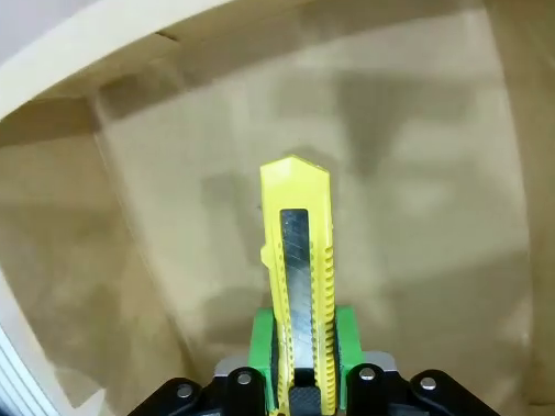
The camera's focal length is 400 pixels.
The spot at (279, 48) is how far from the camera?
About 6.0 inches.
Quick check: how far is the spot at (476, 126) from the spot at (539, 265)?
About 2.8 inches.
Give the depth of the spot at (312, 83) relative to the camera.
About 6.1 inches.
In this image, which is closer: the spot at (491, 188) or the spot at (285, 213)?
The spot at (285, 213).
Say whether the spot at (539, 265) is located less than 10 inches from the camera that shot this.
Yes.
